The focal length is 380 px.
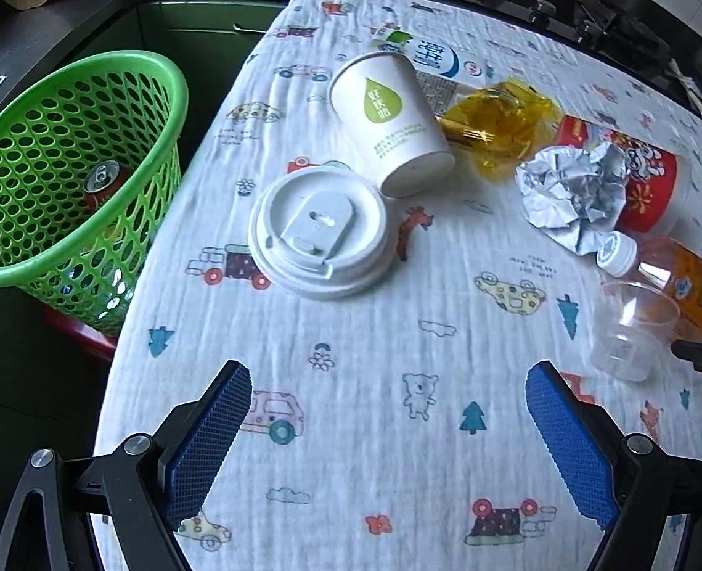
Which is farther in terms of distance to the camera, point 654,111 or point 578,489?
point 654,111

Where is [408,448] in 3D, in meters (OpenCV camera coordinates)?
(0.029, 0.087, 0.188)

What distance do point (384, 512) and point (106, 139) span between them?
18.61 inches

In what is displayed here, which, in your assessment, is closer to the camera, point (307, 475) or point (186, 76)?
point (307, 475)

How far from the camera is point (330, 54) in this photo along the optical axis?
328mm

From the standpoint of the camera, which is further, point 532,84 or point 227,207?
point 532,84

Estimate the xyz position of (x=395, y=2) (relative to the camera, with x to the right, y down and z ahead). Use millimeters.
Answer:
(51, -385, 411)

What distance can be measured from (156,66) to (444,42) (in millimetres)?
320

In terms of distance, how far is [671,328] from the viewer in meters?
0.173

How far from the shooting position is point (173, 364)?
19.2 cm

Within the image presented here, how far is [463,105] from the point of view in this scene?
0.258 metres

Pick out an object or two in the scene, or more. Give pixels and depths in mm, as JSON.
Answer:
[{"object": "white paper cup", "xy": [389, 123], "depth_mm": 213}]

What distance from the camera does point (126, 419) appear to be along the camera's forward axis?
175 millimetres

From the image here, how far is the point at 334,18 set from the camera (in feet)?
1.207

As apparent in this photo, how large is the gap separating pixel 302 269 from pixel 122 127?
0.339 meters

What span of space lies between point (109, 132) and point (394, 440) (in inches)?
17.57

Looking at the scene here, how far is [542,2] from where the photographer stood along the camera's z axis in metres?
0.489

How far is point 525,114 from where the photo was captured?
10.08 inches
